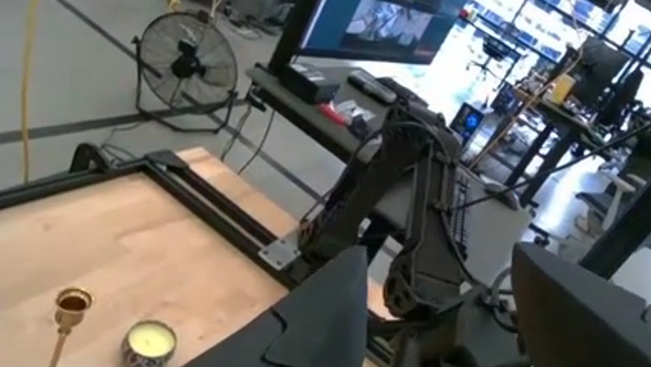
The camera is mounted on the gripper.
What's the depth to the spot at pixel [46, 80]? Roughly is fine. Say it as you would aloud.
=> Two hundred sixty-seven centimetres.
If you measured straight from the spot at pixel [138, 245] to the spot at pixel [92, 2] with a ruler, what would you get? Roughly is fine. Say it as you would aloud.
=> Three hundred forty-three centimetres.
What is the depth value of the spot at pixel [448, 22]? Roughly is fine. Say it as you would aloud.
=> One hundred fifty-five centimetres.
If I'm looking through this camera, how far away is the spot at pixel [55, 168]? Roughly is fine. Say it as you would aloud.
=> Two hundred twenty centimetres.
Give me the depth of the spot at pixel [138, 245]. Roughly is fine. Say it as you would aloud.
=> Eighty-two centimetres.
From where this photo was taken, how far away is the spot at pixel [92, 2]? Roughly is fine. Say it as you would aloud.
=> Three hundred sixty-seven centimetres.
